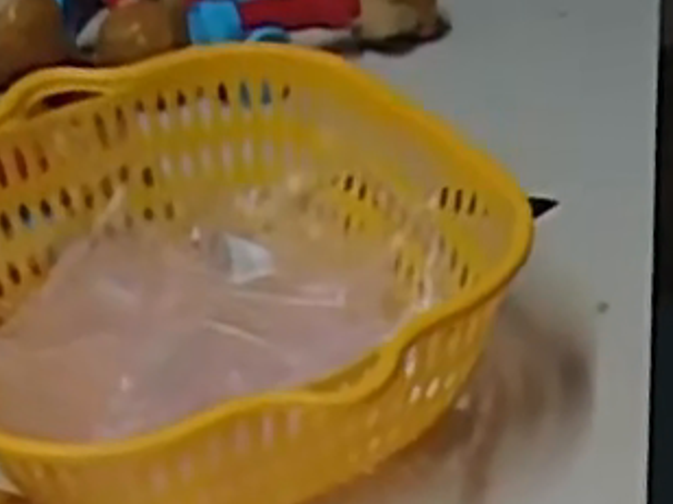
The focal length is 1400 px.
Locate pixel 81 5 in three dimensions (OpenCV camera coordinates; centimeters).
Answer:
(-12.9, -12.4, 73.0)

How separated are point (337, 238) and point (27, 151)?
0.390 feet

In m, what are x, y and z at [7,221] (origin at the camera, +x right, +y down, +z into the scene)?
(-0.120, -0.011, 0.518)

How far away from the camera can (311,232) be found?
544mm

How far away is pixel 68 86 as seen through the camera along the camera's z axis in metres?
0.525

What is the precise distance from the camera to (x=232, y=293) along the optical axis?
1.597 feet

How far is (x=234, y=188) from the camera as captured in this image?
548 mm

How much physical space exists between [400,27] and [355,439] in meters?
0.312

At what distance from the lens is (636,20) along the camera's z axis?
1037 millimetres

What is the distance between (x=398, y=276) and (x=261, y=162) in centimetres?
8.1

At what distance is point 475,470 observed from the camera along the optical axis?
46.6cm

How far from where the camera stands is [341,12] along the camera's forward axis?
0.684 m

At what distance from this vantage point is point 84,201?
21.02 inches

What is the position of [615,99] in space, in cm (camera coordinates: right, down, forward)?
(21.6, -11.7, 109.8)

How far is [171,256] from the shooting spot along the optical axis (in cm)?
51.5
